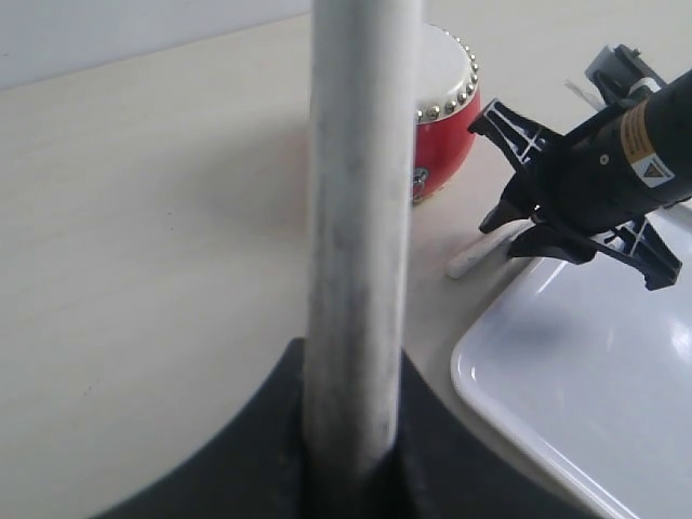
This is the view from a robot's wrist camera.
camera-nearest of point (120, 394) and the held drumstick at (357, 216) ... held drumstick at (357, 216)
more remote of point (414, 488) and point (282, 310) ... point (282, 310)
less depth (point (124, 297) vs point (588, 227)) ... point (588, 227)
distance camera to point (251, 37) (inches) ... 24
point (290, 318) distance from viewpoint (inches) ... 15
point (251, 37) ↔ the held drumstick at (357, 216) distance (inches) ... 23
